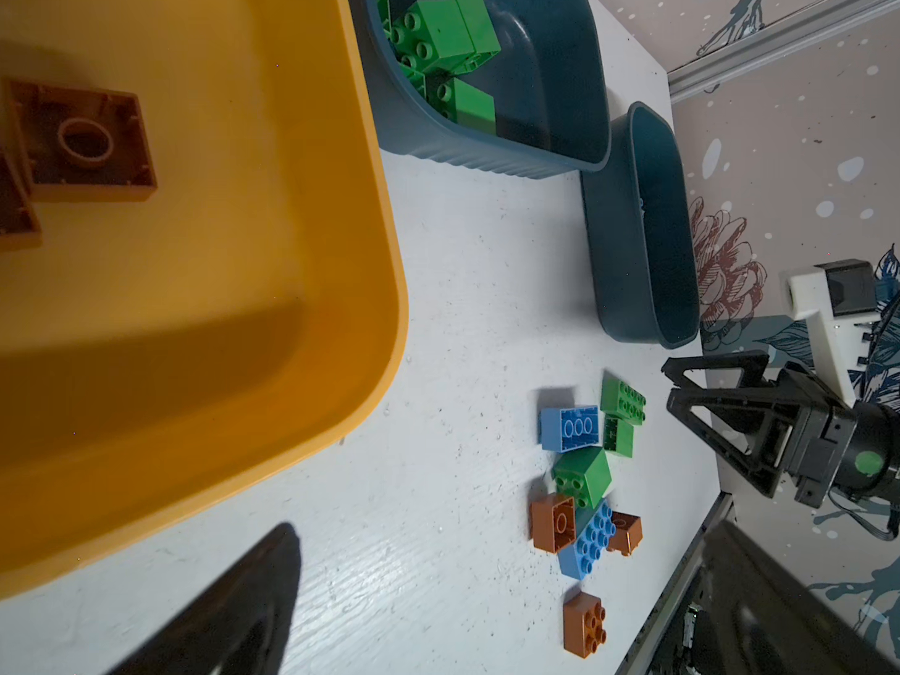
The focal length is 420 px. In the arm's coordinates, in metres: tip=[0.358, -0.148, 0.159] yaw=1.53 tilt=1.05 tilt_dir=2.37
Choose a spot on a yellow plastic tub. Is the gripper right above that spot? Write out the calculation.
Yellow plastic tub: pixel (143, 362)
Going straight down, the gripper lands at: (251, 479)
Gap right in the image: about -0.044 m
Gap up in the image: about 0.044 m
Image right, in the arm's axes = (cos(yaw), sin(yaw)) = (cos(1.53), sin(1.53)) = (0.041, 0.999)
Image up, in the arm's axes = (-sin(yaw), cos(yaw)) = (-0.999, 0.041)
Move = gap right * image right + gap up * image up = -0.044 * (0.041, 0.999) + 0.044 * (-0.999, 0.041) = (-0.046, -0.042) m
New position = tip + move = (0.358, -0.148) + (-0.046, -0.042) = (0.312, -0.190) m
Distance to move = sqrt((-0.046)^2 + (-0.042)^2) = 0.062 m
Lined up (within 0.02 m)? 0.062 >= 0.02, so no
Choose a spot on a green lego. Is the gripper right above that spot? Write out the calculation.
Green lego: pixel (580, 470)
Going straight down, the gripper lands at: (251, 479)
Gap right in the image: about 0.245 m
Gap up in the image: about -0.018 m, after correcting for the viewing angle (in raw pixels, the point is above the landing spot)
Image right, in the arm's axes = (cos(yaw), sin(yaw)) = (cos(1.53), sin(1.53)) = (0.041, 0.999)
Image up, in the arm's axes = (-sin(yaw), cos(yaw)) = (-0.999, 0.041)
Move = gap right * image right + gap up * image up = 0.245 * (0.041, 0.999) + (-0.018) * (-0.999, 0.041) = (0.028, 0.244) m
New position = tip + move = (0.358, -0.148) + (0.028, 0.244) = (0.386, 0.096) m
Distance to move = sqrt(0.028^2 + 0.244^2) = 0.246 m
Lined up (within 0.02 m)? 0.246 >= 0.02, so no
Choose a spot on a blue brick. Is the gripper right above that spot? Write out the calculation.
Blue brick: pixel (567, 426)
Going straight down, the gripper lands at: (251, 479)
Gap right in the image: about 0.238 m
Gap up in the image: about 0.015 m
Image right, in the arm's axes = (cos(yaw), sin(yaw)) = (cos(1.53), sin(1.53)) = (0.041, 0.999)
Image up, in the arm's axes = (-sin(yaw), cos(yaw)) = (-0.999, 0.041)
Move = gap right * image right + gap up * image up = 0.238 * (0.041, 0.999) + 0.015 * (-0.999, 0.041) = (-0.005, 0.238) m
New position = tip + move = (0.358, -0.148) + (-0.005, 0.238) = (0.353, 0.090) m
Distance to move = sqrt((-0.005)^2 + 0.238^2) = 0.238 m
Lined up (within 0.02 m)? 0.238 >= 0.02, so no
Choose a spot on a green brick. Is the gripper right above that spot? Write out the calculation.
Green brick: pixel (625, 402)
Going straight down, the gripper lands at: (251, 479)
Gap right in the image: about 0.343 m
Gap up in the image: about 0.033 m
Image right, in the arm's axes = (cos(yaw), sin(yaw)) = (cos(1.53), sin(1.53)) = (0.041, 0.999)
Image up, in the arm's axes = (-sin(yaw), cos(yaw)) = (-0.999, 0.041)
Move = gap right * image right + gap up * image up = 0.343 * (0.041, 0.999) + 0.033 * (-0.999, 0.041) = (-0.019, 0.344) m
New position = tip + move = (0.358, -0.148) + (-0.019, 0.344) = (0.339, 0.196) m
Distance to move = sqrt((-0.019)^2 + 0.344^2) = 0.345 m
Lined up (within 0.02 m)? 0.345 >= 0.02, so no
